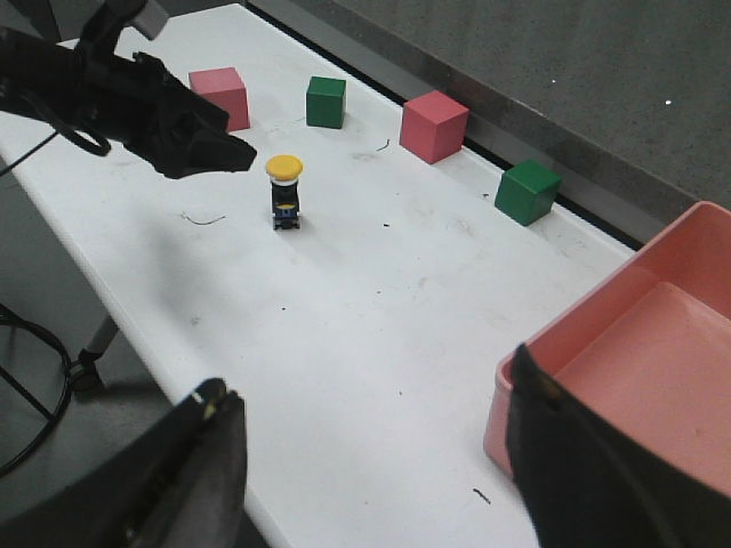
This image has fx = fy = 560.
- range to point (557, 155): 65 centimeters
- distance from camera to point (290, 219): 61 centimeters
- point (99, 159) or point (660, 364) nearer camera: point (660, 364)
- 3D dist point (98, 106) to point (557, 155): 48 centimeters
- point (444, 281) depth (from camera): 58 centimeters
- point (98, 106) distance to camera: 41 centimeters
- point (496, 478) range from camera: 43 centimeters
